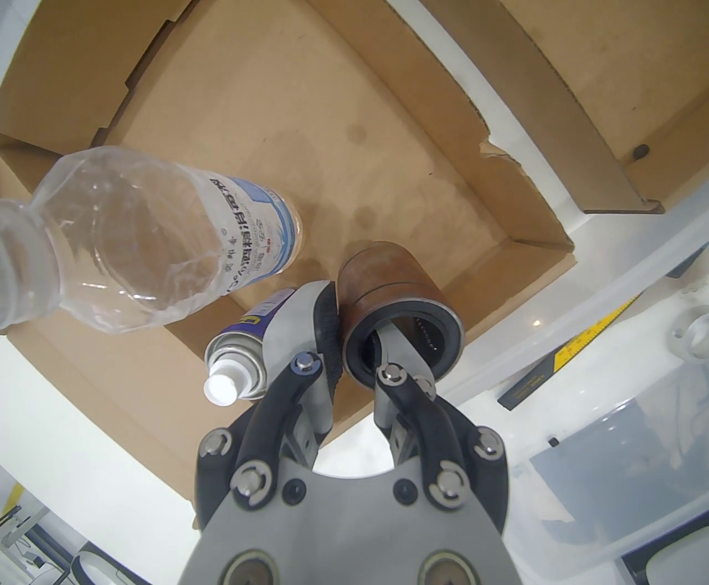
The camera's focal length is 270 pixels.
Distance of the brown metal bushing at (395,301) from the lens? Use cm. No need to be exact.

11 cm

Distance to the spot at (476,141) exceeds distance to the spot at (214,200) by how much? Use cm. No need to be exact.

3 cm

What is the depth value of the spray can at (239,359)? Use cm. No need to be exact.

13 cm

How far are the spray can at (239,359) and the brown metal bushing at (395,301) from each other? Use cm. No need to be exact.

8 cm

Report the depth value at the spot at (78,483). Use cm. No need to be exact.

37 cm

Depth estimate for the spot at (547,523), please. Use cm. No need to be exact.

28 cm

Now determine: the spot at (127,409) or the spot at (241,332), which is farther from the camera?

The spot at (127,409)

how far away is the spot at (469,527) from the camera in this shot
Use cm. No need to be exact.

5 cm

